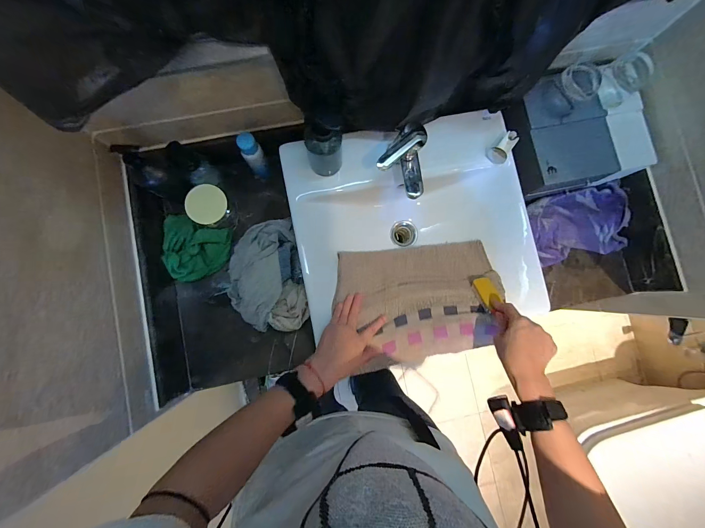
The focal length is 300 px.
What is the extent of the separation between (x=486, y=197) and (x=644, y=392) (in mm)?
1492

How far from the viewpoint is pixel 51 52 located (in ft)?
0.901

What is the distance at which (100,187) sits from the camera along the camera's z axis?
21.76 inches

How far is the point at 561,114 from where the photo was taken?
638 mm

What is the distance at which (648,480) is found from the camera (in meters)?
1.027

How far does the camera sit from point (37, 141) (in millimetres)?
445

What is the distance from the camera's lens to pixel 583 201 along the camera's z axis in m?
0.741

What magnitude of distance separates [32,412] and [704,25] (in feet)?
3.851

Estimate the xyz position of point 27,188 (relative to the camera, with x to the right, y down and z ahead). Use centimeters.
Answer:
(-44.5, -10.4, 41.2)

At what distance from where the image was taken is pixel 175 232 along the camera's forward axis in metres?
0.688

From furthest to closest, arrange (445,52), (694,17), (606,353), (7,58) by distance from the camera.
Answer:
(606,353)
(694,17)
(445,52)
(7,58)

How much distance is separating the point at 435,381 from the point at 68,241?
141.7 cm

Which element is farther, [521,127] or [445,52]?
[521,127]

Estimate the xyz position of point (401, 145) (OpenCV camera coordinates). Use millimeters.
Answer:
(83, -201, 509)

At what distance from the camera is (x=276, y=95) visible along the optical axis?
0.620 meters

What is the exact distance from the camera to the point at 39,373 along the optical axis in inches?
14.61

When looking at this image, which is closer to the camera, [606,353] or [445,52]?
[445,52]

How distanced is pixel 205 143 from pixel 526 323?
700 mm

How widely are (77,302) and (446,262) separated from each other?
2.167 ft

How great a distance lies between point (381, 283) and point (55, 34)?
1.812ft

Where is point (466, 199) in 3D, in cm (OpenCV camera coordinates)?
(24.9, -14.1, 65.9)

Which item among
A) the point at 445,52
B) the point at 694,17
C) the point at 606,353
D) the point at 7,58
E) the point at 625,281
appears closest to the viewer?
the point at 7,58

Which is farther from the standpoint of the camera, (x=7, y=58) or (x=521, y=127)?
(x=521, y=127)
